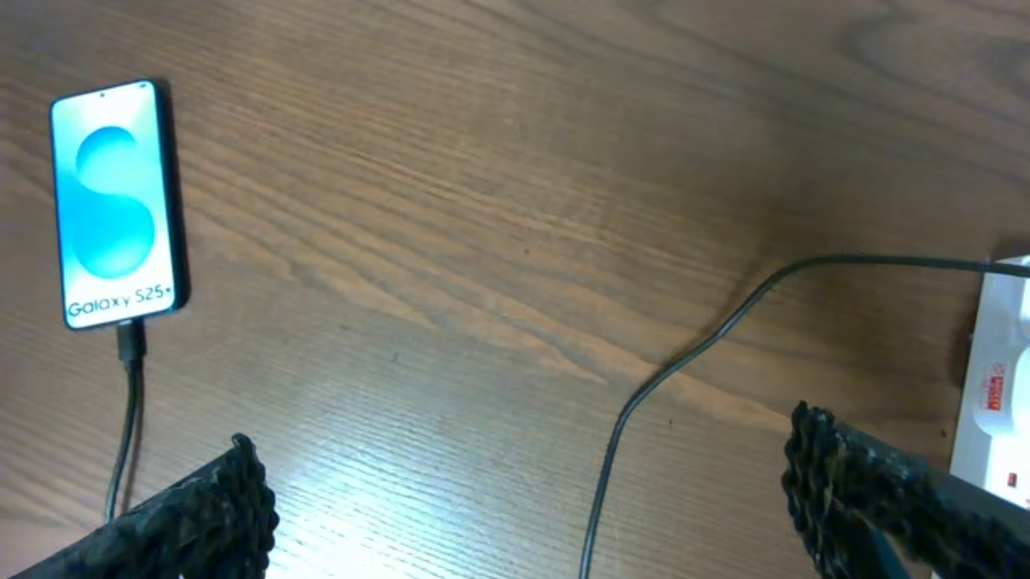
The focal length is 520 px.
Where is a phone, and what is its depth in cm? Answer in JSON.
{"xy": [116, 179], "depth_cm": 33.1}
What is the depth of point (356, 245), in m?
0.327
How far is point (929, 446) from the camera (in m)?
0.298
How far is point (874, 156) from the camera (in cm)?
32.2
